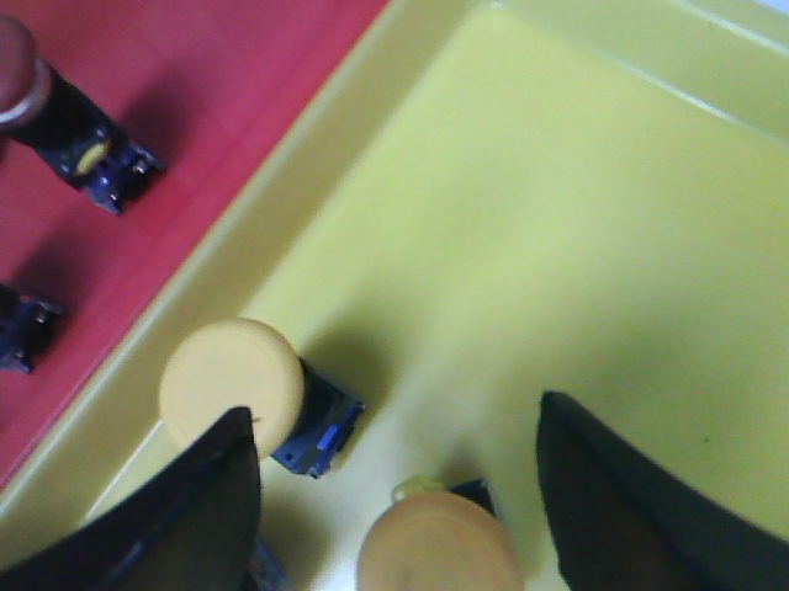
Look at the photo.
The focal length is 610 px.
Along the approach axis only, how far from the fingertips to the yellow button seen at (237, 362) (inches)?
1.6

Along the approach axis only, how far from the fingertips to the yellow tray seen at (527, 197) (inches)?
5.3

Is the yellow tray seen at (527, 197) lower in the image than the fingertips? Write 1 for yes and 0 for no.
0

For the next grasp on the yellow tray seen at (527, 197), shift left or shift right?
right

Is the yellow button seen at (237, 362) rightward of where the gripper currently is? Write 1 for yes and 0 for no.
0

